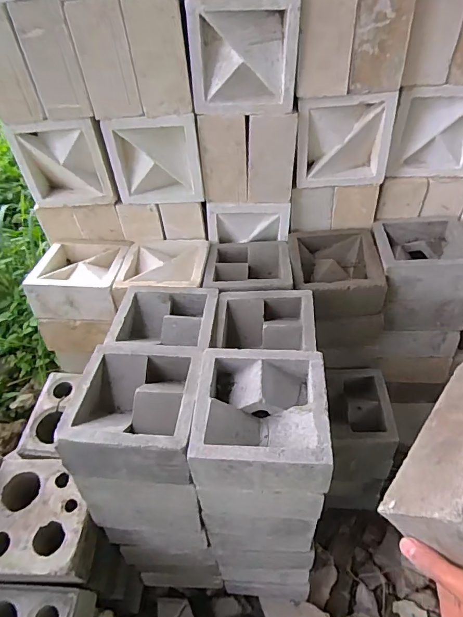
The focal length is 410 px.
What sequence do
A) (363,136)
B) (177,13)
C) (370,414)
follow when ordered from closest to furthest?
(177,13) < (363,136) < (370,414)

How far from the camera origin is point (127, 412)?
695 mm

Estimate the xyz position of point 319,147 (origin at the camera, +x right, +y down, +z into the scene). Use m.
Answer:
(0.197, -0.363, 0.934)

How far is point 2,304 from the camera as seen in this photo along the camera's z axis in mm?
1469

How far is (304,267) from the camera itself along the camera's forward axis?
3.177 feet

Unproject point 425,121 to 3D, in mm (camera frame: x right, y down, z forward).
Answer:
(417, -402, 892)

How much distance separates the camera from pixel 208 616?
1.020m

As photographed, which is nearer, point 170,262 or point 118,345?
point 118,345

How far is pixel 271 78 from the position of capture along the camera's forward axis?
794mm

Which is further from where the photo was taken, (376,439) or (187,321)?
(376,439)

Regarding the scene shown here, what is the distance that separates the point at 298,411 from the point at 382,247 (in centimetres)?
58.3

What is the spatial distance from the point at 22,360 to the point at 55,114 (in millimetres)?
933

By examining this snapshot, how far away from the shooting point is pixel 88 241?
1.033m

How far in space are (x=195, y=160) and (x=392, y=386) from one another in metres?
0.817

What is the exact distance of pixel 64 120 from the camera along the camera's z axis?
84.0 centimetres

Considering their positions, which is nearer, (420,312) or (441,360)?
(420,312)

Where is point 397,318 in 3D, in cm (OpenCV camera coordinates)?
(38.8, 2.2, 96.7)

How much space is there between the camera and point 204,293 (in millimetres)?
877

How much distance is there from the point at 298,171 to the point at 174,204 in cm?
29.7

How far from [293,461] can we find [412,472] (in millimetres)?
208

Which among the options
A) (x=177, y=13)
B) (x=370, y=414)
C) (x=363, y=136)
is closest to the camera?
(x=177, y=13)

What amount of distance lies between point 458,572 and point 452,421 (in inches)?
4.80

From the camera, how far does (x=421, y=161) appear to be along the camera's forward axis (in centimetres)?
95.5
